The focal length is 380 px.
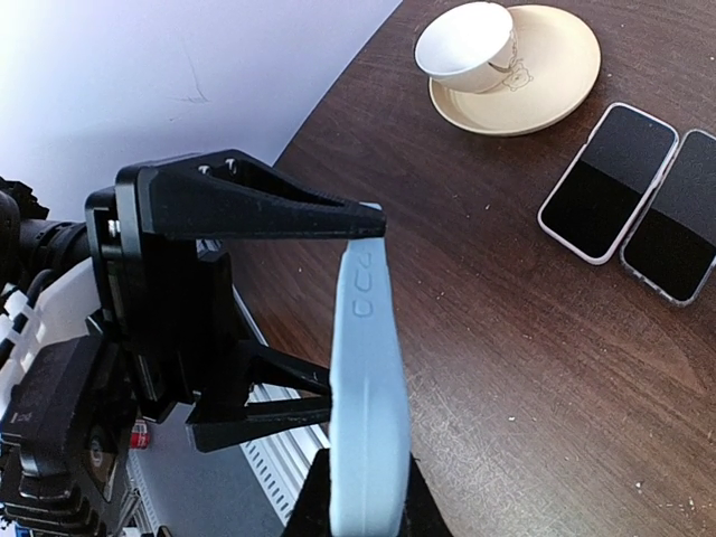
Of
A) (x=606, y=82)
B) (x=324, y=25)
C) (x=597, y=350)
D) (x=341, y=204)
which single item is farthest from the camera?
(x=324, y=25)

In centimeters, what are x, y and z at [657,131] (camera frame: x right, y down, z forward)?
(26.0, -11.9, 25.1)

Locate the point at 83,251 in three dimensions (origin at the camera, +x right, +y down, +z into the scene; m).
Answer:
(-0.118, -0.006, 0.130)

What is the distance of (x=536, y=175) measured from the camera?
327 mm

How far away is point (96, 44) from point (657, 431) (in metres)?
0.756

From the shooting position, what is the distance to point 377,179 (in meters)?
0.448

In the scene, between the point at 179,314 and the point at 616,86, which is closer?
the point at 179,314

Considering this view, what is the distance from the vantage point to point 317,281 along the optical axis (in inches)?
17.93

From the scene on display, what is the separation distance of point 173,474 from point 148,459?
0.392 feet

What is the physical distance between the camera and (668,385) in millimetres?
209

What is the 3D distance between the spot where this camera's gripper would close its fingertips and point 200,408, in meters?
0.086

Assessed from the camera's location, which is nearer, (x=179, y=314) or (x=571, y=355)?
(x=179, y=314)

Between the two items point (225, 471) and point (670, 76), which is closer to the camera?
point (670, 76)

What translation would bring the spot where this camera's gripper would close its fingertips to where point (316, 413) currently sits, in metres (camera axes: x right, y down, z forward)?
(-0.021, 0.005, 0.053)

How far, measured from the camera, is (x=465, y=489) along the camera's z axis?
0.278 meters

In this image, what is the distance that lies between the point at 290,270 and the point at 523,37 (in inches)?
16.28

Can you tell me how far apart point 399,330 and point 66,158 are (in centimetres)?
54.6

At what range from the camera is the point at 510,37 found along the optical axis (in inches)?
12.11

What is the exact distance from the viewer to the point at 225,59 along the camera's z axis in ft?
1.653

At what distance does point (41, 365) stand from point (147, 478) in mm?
735

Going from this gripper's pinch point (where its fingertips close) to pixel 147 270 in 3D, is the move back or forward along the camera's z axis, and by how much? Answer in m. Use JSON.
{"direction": "forward", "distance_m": 0.020}

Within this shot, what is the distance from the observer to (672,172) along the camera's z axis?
0.779ft

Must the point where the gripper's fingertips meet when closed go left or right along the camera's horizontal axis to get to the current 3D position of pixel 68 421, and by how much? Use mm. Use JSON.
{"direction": "left", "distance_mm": 68}

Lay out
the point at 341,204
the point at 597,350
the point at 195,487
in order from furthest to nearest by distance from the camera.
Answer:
the point at 195,487, the point at 597,350, the point at 341,204

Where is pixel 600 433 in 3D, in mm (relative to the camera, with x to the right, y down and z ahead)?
(181, 128, 231)

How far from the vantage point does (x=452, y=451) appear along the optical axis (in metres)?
0.297

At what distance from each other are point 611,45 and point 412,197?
0.964 ft
